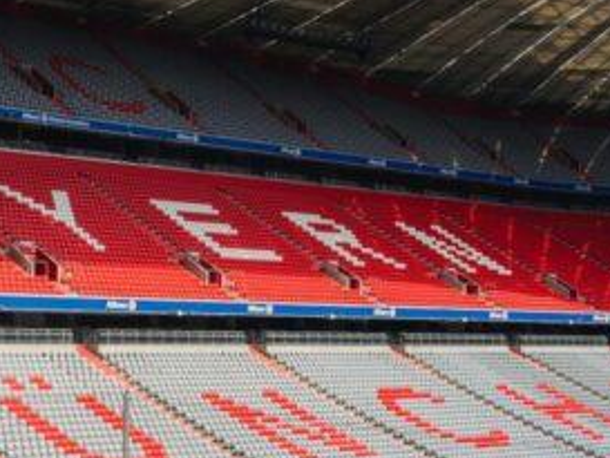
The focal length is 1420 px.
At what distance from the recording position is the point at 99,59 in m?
50.4

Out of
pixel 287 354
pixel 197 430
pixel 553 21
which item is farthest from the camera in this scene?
pixel 553 21

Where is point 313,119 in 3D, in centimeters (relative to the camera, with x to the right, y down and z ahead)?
(32, -429, 5609)

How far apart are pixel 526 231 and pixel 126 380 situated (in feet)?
88.0

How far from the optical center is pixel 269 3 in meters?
50.6

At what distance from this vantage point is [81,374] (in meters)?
39.4

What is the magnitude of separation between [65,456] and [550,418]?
20.1m

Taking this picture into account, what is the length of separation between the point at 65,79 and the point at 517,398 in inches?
748

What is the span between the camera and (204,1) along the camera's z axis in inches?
1962

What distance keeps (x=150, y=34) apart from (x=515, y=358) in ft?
60.3

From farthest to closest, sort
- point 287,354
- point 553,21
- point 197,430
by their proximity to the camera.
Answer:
1. point 553,21
2. point 287,354
3. point 197,430

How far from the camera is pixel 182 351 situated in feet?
144

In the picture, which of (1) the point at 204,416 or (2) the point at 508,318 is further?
(2) the point at 508,318

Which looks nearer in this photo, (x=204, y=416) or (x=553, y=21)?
(x=204, y=416)

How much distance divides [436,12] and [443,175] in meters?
9.05

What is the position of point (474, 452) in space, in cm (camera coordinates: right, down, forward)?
(510, 678, 4377)

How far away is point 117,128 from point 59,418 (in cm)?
1403

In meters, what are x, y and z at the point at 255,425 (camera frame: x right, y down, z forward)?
(-1.40, 5.57, 40.25)

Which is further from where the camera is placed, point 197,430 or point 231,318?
point 231,318

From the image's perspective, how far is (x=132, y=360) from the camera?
137ft

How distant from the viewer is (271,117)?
54.3 metres

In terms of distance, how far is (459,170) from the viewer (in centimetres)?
6018

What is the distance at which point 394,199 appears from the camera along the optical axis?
2312 inches
